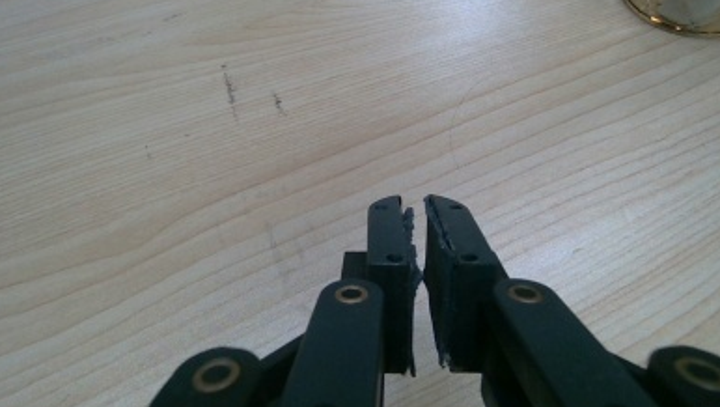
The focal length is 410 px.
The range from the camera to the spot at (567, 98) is 18.4 centimeters.
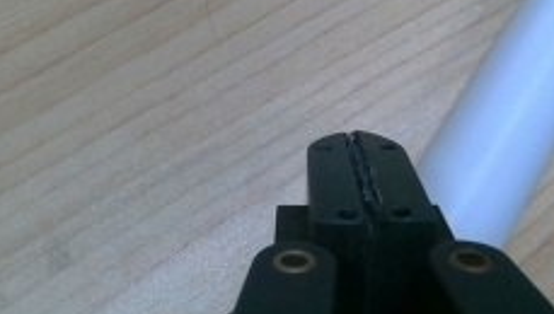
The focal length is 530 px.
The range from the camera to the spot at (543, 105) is 12.7 centimeters.
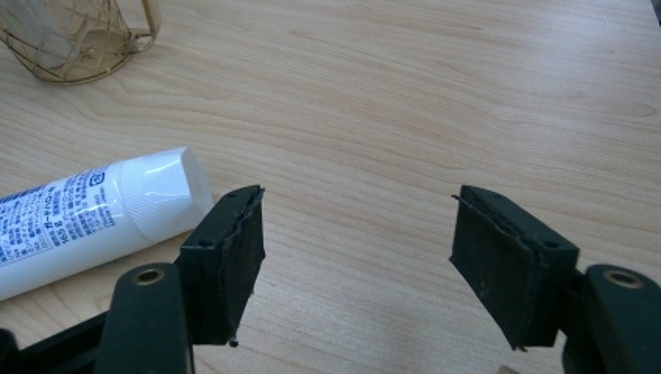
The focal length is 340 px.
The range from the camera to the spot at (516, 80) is 23.3 centimeters.
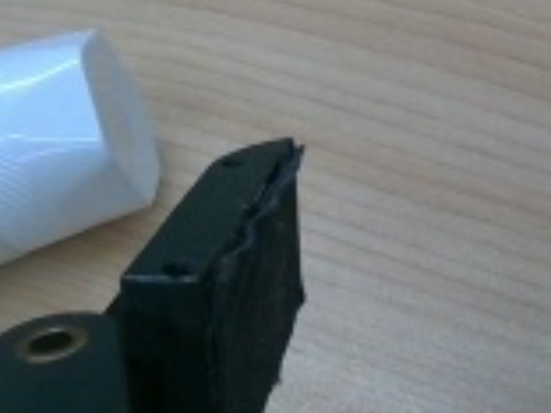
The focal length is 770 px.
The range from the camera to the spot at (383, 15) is 19.1 centimeters.
